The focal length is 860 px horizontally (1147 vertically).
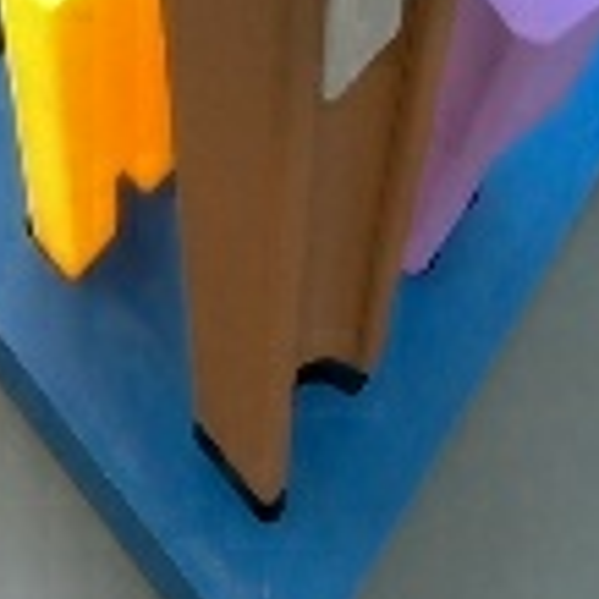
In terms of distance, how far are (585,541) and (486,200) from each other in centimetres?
9.9

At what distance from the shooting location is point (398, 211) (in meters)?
0.19

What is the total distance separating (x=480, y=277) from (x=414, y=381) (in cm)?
3.7

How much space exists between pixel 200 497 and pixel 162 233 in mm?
64

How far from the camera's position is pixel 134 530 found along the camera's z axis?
25.7 cm

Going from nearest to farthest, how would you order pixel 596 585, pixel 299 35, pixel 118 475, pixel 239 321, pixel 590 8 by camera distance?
1. pixel 299 35
2. pixel 239 321
3. pixel 590 8
4. pixel 118 475
5. pixel 596 585

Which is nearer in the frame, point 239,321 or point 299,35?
point 299,35

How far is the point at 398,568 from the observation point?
30.3cm

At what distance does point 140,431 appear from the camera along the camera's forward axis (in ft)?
0.82

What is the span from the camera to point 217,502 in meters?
0.25

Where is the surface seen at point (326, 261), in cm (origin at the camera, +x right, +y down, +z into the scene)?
(0.6, -0.7, 19.3)

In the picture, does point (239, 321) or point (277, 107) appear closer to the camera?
point (277, 107)

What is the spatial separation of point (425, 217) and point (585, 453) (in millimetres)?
115

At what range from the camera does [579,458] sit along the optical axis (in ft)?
1.07

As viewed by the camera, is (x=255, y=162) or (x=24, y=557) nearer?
(x=255, y=162)

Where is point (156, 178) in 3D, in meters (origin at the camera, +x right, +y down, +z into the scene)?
(-0.046, -0.029, 0.274)

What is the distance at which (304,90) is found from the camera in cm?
12.6

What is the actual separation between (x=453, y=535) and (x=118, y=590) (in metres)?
0.12

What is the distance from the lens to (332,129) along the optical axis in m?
0.16

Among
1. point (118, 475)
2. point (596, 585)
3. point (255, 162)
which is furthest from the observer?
point (596, 585)

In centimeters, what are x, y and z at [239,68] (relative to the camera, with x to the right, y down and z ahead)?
(-0.9, -2.6, 12.7)

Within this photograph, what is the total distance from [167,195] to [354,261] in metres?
0.09

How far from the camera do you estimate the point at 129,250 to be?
0.27 m
